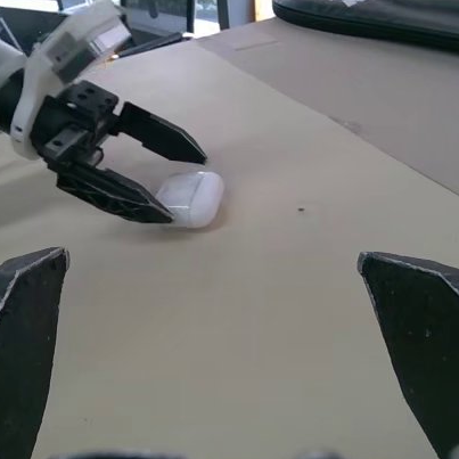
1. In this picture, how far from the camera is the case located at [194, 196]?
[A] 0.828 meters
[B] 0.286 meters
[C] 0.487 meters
[B] 0.286 meters
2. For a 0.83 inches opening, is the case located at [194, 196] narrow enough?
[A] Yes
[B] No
[B] No
